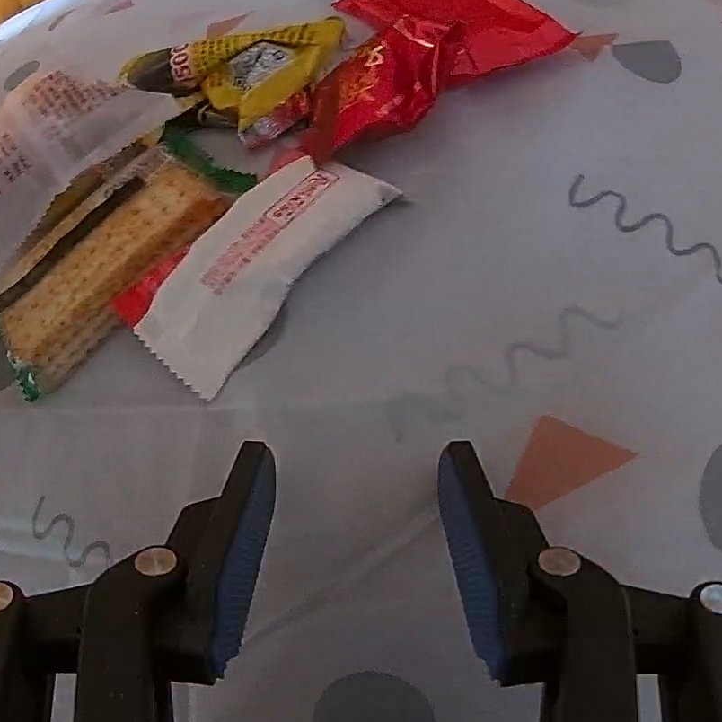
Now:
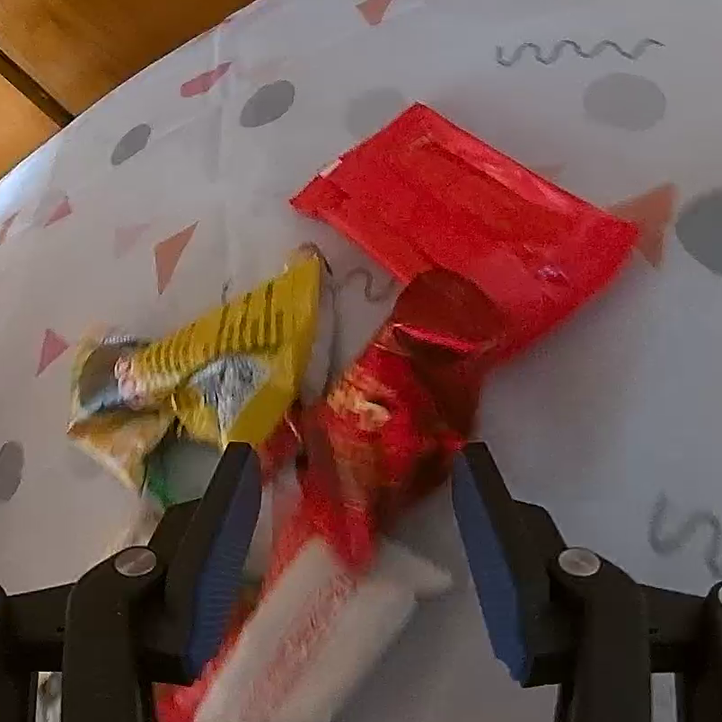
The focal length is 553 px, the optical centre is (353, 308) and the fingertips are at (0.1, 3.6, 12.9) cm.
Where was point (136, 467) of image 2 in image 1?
[159, 125]
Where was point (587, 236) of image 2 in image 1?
[546, 32]
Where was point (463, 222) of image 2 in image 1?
[462, 10]
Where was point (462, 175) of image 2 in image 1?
out of view
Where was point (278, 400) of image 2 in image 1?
[296, 81]
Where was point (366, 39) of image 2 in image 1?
out of view
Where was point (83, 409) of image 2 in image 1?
[128, 81]
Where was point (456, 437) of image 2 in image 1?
[430, 98]
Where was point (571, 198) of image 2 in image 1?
[541, 14]
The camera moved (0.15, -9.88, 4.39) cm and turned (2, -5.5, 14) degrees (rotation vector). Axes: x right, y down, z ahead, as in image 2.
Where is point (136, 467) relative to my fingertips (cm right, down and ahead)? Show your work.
Same point in image 1: (159, 125)
Lens distortion: too large to triangulate
Depth: about 16.7 cm
Right of the camera: about -7.2 cm
Down from the camera: about 5.2 cm
Offset = (right, down, depth) - fingertips = (-7.2, 5.2, 16.7) - (0.1, 3.6, 12.9) = (-7.3, 1.6, 3.8) cm
Would the fingertips close on that exact spot? no
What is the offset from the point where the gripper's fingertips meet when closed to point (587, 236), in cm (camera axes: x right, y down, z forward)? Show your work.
Same point in image 1: (546, 32)
Lens distortion: too large to triangulate
Depth: about 13.8 cm
Right of the camera: about 6.3 cm
Down from the camera: about -1.9 cm
Offset = (right, down, depth) - fingertips = (6.3, -1.9, 13.8) - (0.1, 3.6, 12.9) = (6.2, -5.5, 0.9) cm
Would the fingertips close on that exact spot? no
